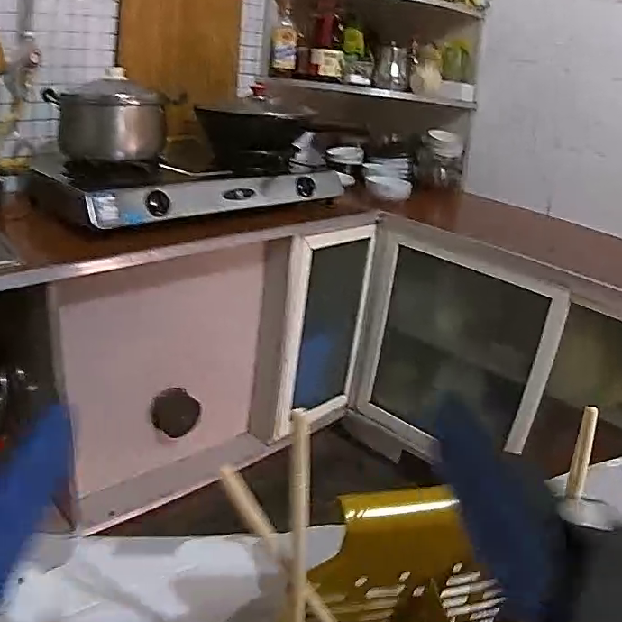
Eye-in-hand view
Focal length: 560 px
Given the gas stove @ (181, 186) and the chopstick @ (236, 487), return the one closer to the camera. The chopstick.
the pot @ (111, 121) how wide 0.23m.
what depth is the pot @ (111, 121) at 1.10m.
